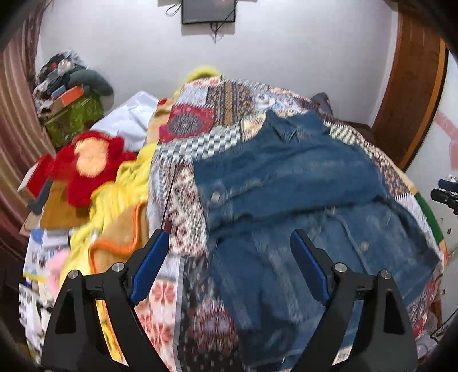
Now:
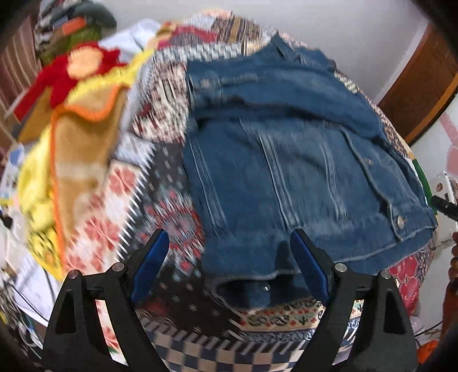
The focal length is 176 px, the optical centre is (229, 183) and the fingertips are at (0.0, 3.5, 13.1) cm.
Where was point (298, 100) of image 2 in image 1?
[299, 199]
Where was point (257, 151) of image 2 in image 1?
[268, 267]
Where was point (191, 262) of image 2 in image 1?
[229, 347]
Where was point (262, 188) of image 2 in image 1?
[275, 297]
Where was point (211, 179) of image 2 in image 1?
[235, 290]
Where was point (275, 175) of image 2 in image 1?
[284, 286]
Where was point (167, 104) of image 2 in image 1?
[185, 215]
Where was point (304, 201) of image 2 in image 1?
[307, 300]
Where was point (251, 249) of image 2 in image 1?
[270, 343]
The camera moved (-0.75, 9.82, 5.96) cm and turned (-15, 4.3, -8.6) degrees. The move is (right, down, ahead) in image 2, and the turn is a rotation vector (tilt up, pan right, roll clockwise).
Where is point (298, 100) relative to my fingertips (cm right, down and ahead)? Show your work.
In image 1: (299, 199)
Lens distortion: too large to triangulate
Estimated depth ≈ 24.9 cm
Right of the camera ≈ 11.2 cm
Down from the camera ≈ -13.7 cm
Offset = (right, down, depth) − fingertips = (11.2, -13.7, 24.9) − (0.0, 3.5, 13.1) = (11.2, -17.2, 11.8) cm
Would the fingertips close on that exact spot? no
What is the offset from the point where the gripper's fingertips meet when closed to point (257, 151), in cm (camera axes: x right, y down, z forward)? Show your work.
In image 1: (268, 267)
Lens distortion: too large to triangulate
Estimated depth ≈ 19.2 cm
Right of the camera = (x − centre x) × depth / focal length = (257 − 229) × 19.2 / 176 = 3.1 cm
Down from the camera = (y − centre y) × depth / focal length = (151 − 183) × 19.2 / 176 = -3.5 cm
Offset = (right, down, depth) − fingertips = (3.1, -3.5, 19.2) − (0.0, 3.5, 13.1) = (3.1, -7.0, 6.1) cm
Would the fingertips close on that exact spot? no
